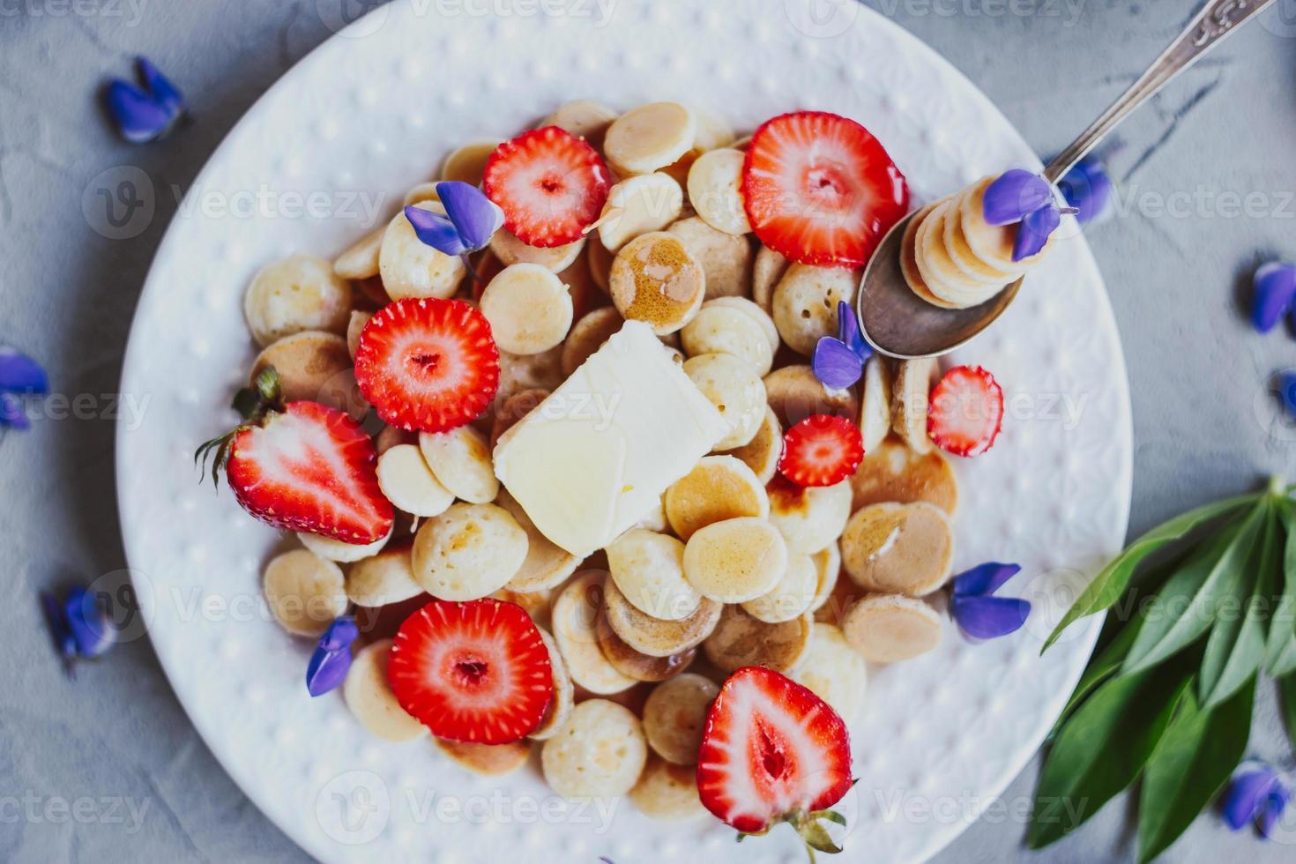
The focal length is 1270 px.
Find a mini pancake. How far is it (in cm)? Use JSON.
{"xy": [658, 629], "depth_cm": 31.4}
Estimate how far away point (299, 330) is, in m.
0.316
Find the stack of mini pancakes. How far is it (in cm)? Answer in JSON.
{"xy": [961, 251], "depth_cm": 29.4}
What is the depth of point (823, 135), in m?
0.314
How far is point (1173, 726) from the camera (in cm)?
34.0
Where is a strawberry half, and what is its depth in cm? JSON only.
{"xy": [301, 466], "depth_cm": 30.0}
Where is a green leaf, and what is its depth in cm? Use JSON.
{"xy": [1136, 554], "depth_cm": 32.1}
